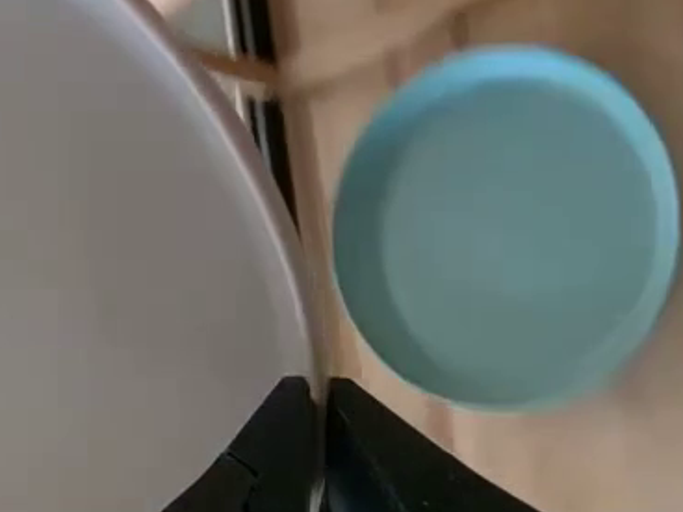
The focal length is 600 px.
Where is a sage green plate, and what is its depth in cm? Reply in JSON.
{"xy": [507, 230], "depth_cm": 31.9}
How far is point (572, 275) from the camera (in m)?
0.298
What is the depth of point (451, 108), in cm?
33.4
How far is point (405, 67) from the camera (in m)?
0.355
